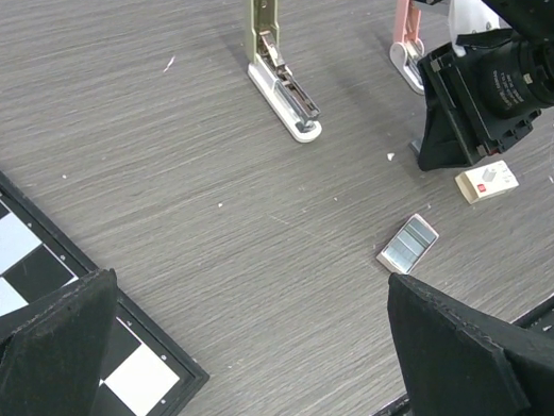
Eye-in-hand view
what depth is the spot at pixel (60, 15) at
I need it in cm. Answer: About 46.1 cm
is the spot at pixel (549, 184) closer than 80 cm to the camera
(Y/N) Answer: Y
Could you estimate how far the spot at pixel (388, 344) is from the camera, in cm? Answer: About 37.8 cm
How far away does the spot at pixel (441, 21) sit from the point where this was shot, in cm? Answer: About 58.5 cm
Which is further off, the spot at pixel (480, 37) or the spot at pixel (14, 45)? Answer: The spot at pixel (14, 45)
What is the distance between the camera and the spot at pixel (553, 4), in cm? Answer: About 28.0 cm
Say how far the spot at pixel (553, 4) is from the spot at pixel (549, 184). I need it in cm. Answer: About 27.0 cm
